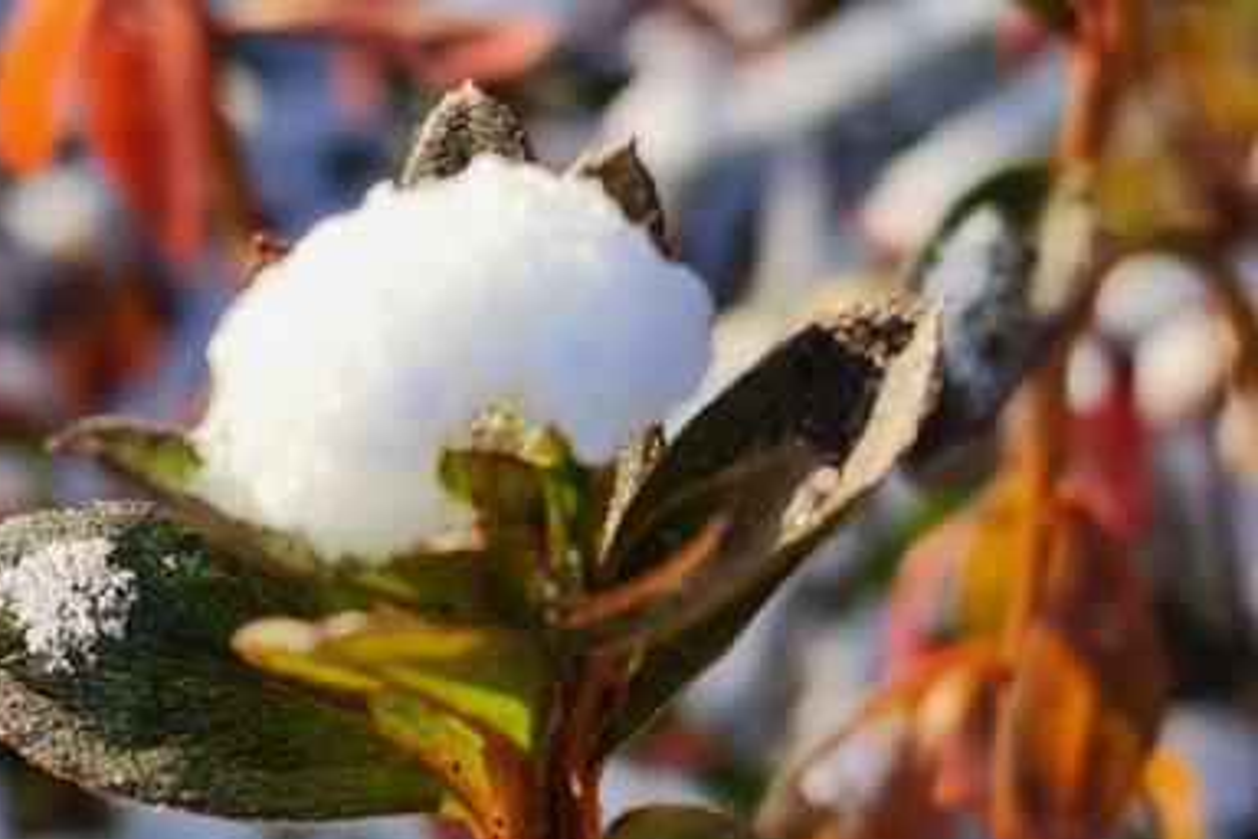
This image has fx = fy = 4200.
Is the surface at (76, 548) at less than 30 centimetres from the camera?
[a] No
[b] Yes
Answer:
b
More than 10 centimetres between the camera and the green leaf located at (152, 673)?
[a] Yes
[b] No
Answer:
a
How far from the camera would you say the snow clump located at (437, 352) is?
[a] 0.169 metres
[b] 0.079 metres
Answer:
a
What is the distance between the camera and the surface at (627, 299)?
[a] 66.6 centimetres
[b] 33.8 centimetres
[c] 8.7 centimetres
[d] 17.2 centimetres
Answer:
d
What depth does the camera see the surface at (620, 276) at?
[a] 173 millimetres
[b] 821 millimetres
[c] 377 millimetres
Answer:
a
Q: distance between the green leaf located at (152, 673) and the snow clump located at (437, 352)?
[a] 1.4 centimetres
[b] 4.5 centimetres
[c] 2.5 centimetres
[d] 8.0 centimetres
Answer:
c
